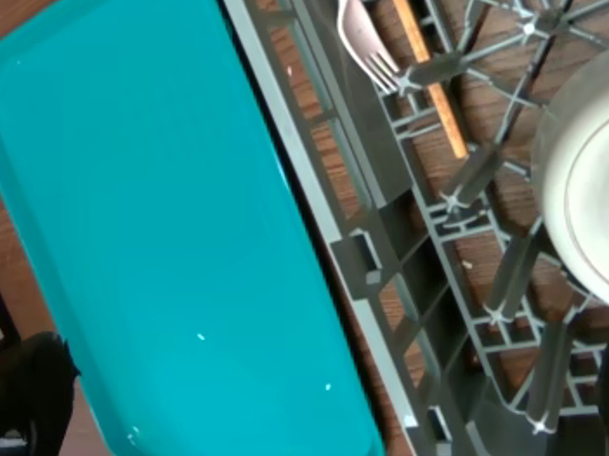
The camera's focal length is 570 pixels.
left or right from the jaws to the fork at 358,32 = right
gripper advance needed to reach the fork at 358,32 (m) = 0.232
